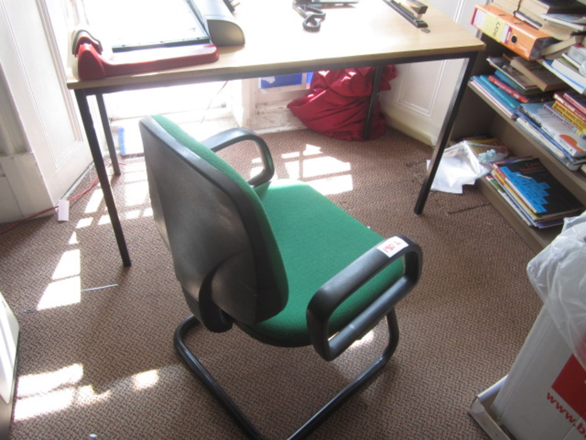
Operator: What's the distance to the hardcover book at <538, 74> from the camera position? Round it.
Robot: 2.3 m
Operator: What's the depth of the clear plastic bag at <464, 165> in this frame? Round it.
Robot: 2.7 m
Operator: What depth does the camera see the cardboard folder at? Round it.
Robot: 2.3 m
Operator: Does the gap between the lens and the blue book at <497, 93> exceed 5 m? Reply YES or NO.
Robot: NO
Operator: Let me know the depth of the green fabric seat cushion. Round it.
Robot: 1.8 m
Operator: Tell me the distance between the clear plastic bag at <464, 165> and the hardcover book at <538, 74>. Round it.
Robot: 0.5 m
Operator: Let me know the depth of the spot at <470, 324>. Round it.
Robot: 2.2 m
